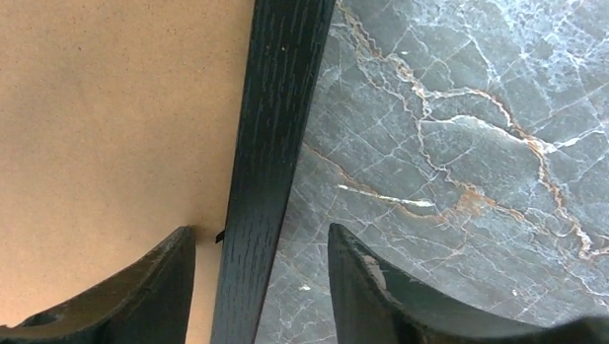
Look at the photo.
d(pixel (x=404, y=21), pixel (x=57, y=258)) (centimetres) = 15.7
viewer distance to pixel (x=404, y=21) (centimetres) = 12.1
pixel (x=276, y=101)–pixel (x=532, y=82) distance (centimetres) = 7.3
pixel (x=352, y=6) depth value (centimetres) = 12.0
pixel (x=590, y=224) distance from lens (centimetres) = 15.0
pixel (x=181, y=194) vs pixel (x=276, y=101) farther = pixel (x=181, y=194)
pixel (x=57, y=258) range from camera (centimetres) = 16.6
viewer distance to pixel (x=532, y=82) (centimetres) = 12.6
